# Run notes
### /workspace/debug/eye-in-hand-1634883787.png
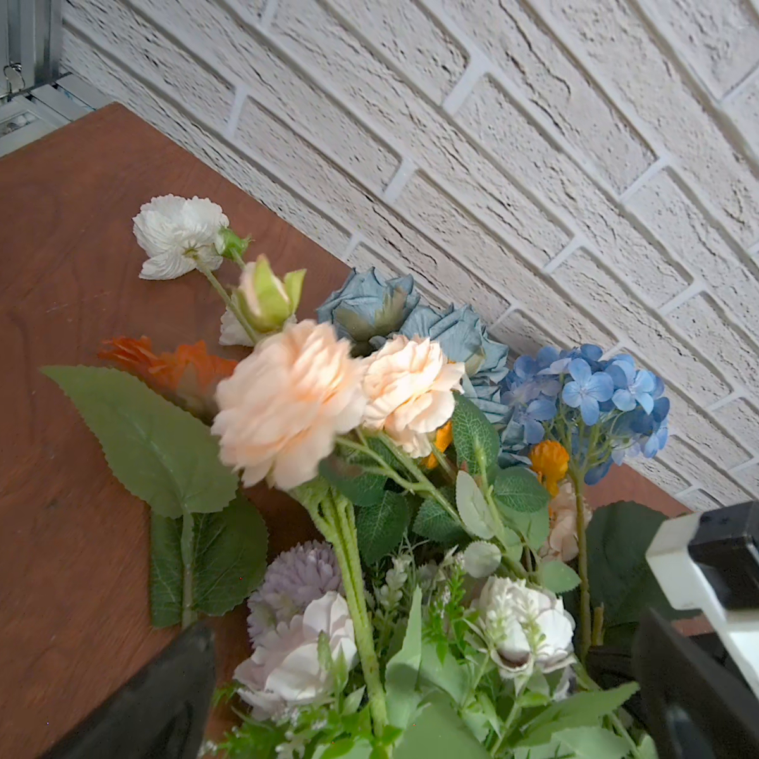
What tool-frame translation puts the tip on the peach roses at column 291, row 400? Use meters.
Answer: left: 0.050 / up: 0.012 / forward: 0.085
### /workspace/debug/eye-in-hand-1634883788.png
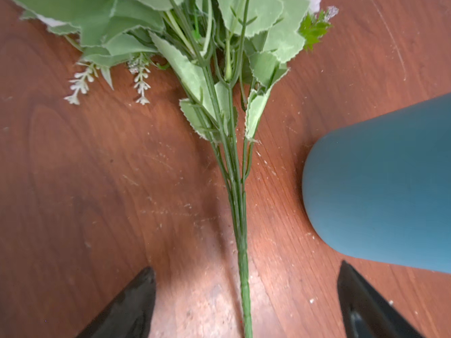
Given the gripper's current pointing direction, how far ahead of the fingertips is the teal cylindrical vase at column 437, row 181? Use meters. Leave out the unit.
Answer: 0.020
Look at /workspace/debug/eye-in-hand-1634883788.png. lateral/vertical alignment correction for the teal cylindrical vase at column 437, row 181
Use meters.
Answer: right: 0.084 / up: 0.030
